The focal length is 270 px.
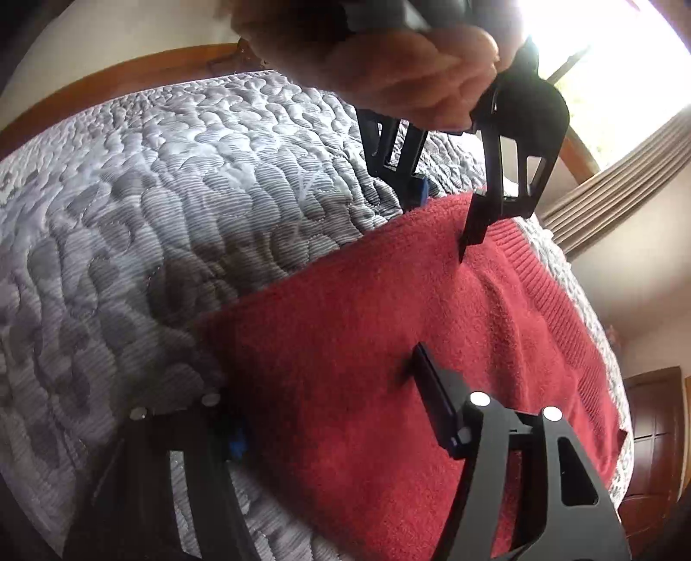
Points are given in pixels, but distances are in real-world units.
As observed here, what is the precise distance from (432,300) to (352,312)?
4.6 centimetres

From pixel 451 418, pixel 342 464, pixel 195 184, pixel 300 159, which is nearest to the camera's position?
pixel 451 418

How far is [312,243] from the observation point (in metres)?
0.14

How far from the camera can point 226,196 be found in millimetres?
126

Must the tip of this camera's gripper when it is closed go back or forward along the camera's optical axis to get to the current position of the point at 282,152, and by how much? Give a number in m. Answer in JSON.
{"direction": "forward", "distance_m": 0.033}

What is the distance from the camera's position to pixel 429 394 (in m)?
0.09

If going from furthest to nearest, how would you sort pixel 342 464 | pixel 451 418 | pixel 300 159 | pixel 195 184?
1. pixel 300 159
2. pixel 195 184
3. pixel 342 464
4. pixel 451 418

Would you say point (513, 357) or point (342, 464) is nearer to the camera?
point (342, 464)

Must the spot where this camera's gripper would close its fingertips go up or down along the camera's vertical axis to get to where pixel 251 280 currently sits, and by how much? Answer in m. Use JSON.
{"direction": "up", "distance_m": 0.038}

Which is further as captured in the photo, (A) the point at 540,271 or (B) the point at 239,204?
(A) the point at 540,271

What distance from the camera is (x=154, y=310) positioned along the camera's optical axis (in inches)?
3.39

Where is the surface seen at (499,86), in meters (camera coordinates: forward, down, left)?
(0.075, -0.084, -0.065)

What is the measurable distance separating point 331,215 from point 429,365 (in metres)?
0.10

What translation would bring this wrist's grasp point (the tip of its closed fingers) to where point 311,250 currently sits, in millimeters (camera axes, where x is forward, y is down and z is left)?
(11, -54, 21)

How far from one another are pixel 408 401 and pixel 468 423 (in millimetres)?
46

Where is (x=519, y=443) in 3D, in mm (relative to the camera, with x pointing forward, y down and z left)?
(61, 53, -56)

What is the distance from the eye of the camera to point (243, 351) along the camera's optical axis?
94mm

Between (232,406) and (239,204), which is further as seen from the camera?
(239,204)

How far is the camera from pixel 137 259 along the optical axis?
0.09 m

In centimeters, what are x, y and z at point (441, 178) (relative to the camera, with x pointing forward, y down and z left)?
(24.5, -10.8, -9.6)

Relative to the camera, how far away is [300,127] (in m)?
0.19

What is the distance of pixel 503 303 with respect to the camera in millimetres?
148

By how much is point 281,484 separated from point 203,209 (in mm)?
134

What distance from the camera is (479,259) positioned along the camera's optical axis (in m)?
0.17

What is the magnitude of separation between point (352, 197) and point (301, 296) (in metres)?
0.09

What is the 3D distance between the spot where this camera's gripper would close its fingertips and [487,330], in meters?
0.08

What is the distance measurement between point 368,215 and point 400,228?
0.132 ft
